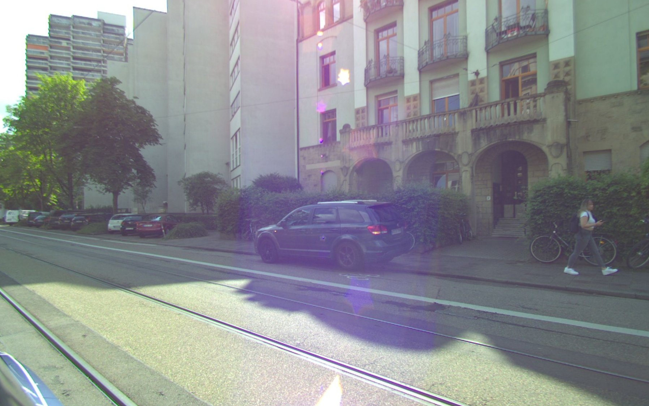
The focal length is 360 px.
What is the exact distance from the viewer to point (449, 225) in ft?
41.9

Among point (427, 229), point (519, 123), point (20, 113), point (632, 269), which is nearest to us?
point (632, 269)

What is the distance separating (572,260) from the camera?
25.5 feet

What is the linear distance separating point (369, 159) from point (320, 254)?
961 cm

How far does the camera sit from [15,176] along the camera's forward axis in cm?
4333

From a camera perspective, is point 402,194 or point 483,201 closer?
point 402,194

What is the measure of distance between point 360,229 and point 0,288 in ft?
24.8

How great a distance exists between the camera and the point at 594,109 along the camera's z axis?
13486 mm

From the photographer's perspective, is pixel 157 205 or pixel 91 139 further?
pixel 157 205

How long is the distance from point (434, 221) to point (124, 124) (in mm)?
25363

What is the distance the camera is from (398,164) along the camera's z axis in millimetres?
16499

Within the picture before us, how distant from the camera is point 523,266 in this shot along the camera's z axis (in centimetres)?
892

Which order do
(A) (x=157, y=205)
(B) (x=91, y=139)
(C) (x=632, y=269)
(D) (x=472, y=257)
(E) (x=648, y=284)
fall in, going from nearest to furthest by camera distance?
(E) (x=648, y=284)
(C) (x=632, y=269)
(D) (x=472, y=257)
(B) (x=91, y=139)
(A) (x=157, y=205)

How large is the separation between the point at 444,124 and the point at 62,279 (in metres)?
14.0

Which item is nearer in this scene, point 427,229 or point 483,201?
point 427,229

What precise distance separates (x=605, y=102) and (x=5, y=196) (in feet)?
272

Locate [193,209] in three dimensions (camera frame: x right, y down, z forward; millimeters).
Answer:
(-12206, 586, 33353)

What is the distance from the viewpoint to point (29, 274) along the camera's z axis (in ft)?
28.5

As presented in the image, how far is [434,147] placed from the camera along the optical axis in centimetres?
1528

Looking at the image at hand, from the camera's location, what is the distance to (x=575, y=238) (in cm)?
769

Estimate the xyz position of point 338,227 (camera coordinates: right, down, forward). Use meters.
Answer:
(0.34, 0.58, 8.87)

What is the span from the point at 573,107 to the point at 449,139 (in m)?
4.40

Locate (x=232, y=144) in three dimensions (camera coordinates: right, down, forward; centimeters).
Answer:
(-850, -525, 3311)
